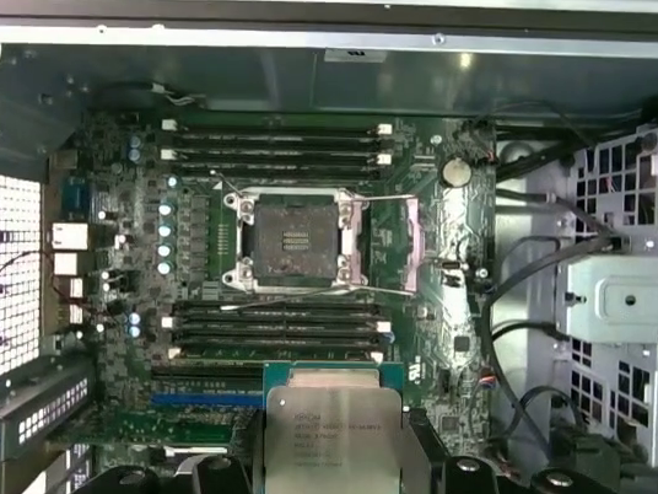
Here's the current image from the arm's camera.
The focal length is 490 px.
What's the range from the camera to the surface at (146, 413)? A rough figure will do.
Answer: ~32 cm
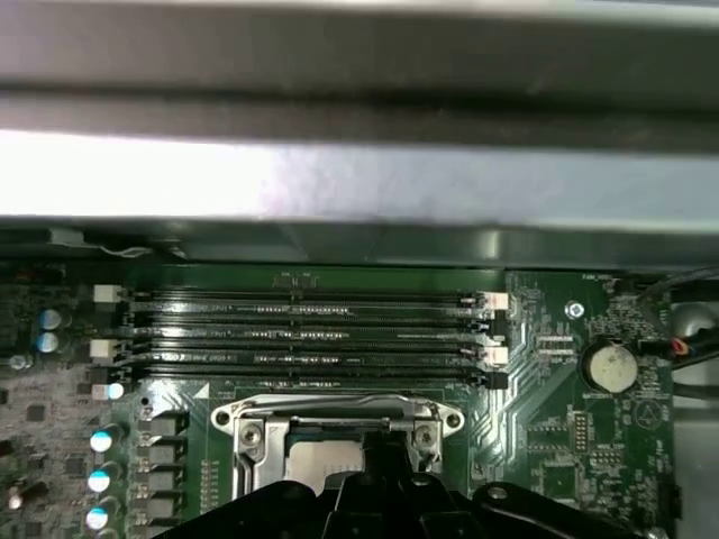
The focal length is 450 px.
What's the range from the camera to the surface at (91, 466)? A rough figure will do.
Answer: ~18 cm
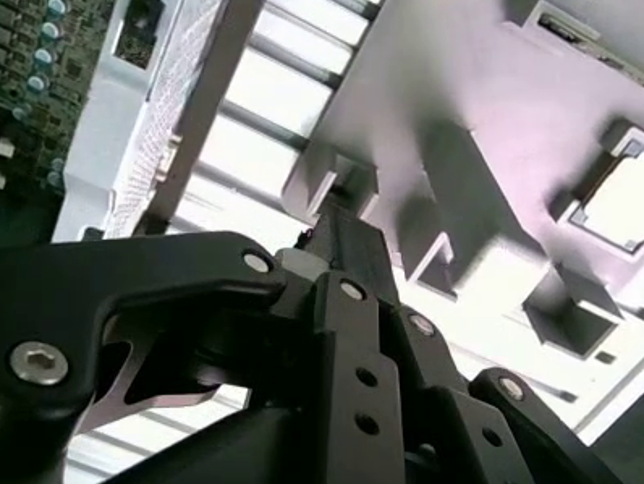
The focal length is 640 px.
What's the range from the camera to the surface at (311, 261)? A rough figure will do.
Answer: ~14 cm
